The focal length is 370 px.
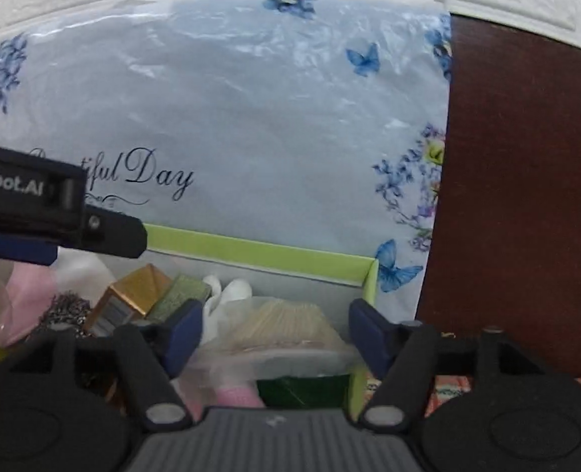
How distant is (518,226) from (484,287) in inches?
1.84

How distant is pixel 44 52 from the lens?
8.72 inches

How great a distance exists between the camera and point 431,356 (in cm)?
8.1

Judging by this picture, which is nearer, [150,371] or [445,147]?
[150,371]

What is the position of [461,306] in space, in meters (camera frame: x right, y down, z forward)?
(0.116, 0.049, 0.233)

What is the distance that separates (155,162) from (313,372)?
17.3 cm

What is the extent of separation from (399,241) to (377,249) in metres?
0.014

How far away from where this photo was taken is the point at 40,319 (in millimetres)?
174

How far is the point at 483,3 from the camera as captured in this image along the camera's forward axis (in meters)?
0.176

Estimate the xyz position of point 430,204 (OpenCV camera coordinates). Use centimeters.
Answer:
(8.4, -1.8, 21.2)

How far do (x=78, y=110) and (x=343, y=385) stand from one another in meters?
0.254

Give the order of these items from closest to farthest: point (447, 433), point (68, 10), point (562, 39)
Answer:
point (447, 433), point (562, 39), point (68, 10)

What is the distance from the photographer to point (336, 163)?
21.3 centimetres

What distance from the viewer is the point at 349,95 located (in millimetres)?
197

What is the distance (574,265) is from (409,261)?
0.408 ft

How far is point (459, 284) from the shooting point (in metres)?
0.227

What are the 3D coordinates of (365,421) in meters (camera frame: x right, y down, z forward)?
(0.013, 0.033, 0.059)

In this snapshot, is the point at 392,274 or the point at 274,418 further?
the point at 392,274

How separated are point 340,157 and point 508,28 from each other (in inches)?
5.19

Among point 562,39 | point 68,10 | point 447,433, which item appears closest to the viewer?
point 447,433

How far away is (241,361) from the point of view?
0.455ft

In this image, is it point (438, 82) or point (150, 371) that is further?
point (438, 82)

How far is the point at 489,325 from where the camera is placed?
23.3 cm
